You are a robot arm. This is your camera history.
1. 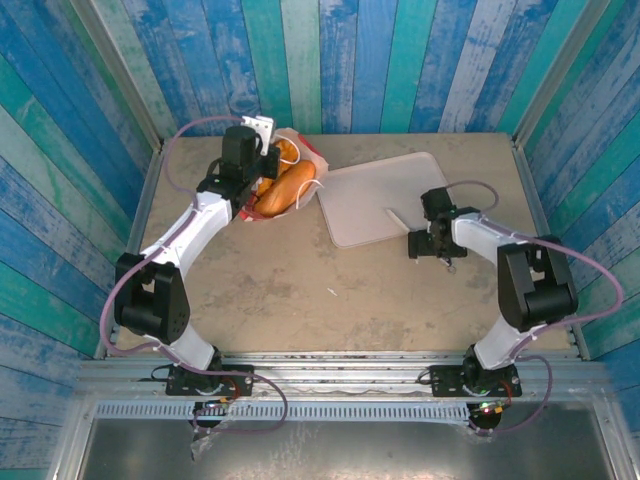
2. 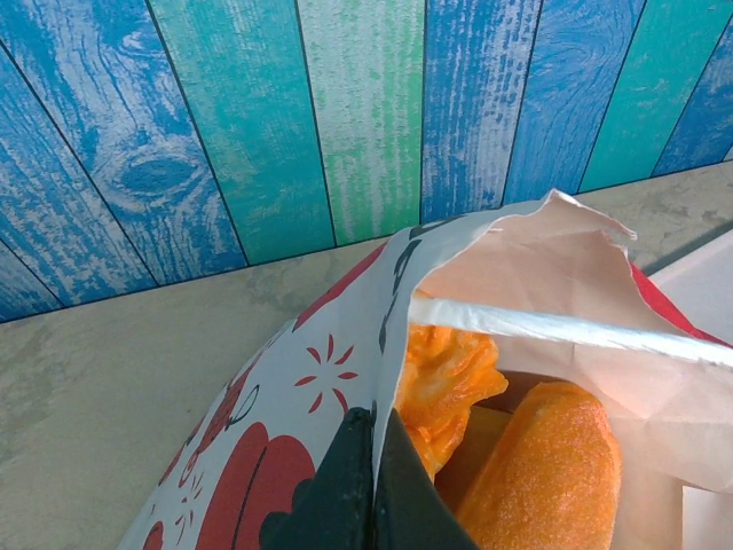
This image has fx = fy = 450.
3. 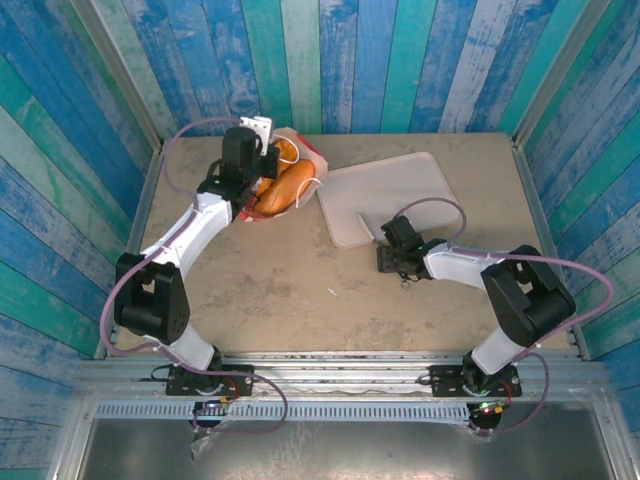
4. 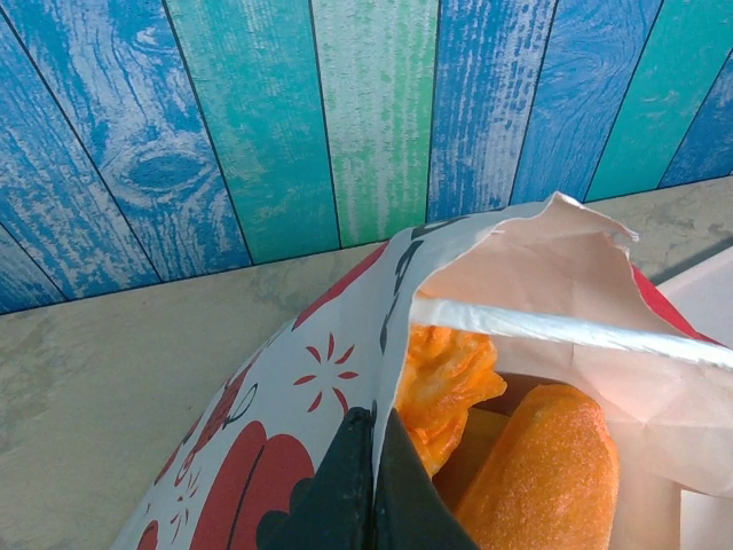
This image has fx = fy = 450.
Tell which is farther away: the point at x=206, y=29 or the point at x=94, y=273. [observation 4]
point at x=94, y=273
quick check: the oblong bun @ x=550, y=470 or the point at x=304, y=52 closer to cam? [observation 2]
oblong bun @ x=550, y=470
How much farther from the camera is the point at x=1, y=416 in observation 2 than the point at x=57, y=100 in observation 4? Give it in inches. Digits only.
1.9
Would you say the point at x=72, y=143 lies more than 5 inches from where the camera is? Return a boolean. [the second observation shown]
true
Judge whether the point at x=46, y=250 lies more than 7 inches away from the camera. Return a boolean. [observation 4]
true
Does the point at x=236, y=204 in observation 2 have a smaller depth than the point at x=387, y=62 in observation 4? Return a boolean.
false
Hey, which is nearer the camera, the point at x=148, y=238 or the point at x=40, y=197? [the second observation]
point at x=40, y=197
